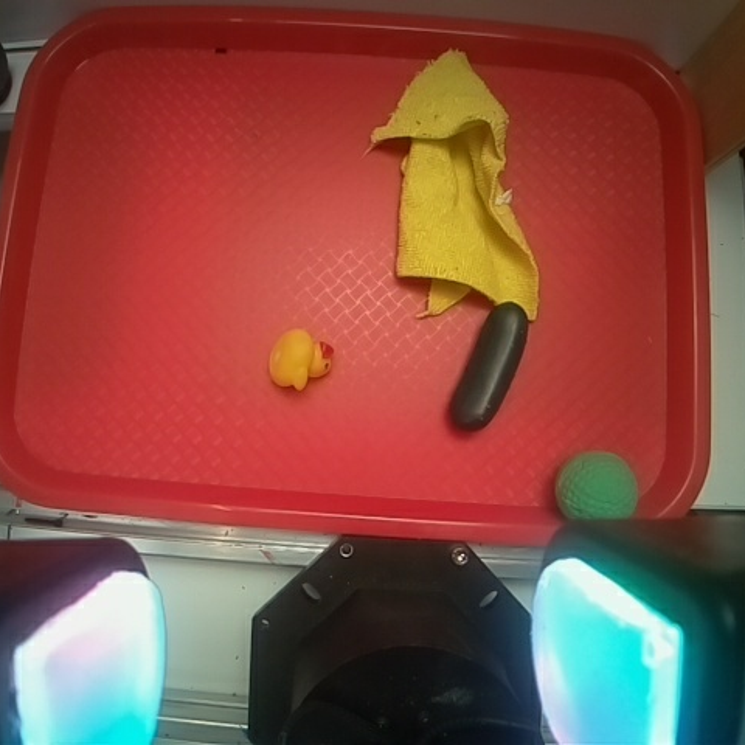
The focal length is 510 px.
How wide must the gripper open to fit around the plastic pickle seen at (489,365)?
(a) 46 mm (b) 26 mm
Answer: b
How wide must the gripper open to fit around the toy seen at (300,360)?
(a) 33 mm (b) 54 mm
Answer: a
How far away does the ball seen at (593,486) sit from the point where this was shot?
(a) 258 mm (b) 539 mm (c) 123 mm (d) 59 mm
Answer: a
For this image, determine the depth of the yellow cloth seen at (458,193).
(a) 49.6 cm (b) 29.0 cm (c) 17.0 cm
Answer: b
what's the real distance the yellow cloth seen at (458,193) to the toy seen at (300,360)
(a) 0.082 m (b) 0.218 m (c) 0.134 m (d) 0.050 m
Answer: c
